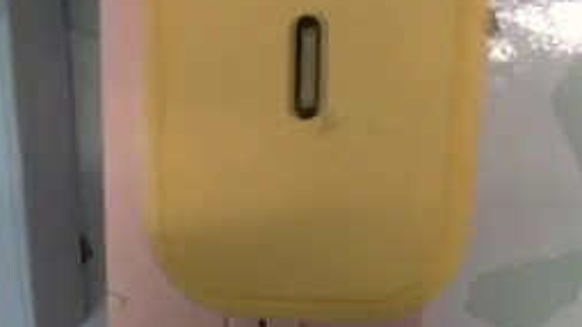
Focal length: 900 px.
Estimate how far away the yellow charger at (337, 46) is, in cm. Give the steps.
True span ≈ 3.4 cm
Endpoints: (142, 46), (482, 46)
Apparent span = 482 - 142 = 340 px
Distance = focal length * true span / apparent span = 900 * 3.4 / 340 = 9.0 cm
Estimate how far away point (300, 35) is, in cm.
8.9
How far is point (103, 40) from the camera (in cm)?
11.3
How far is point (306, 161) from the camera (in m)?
0.09
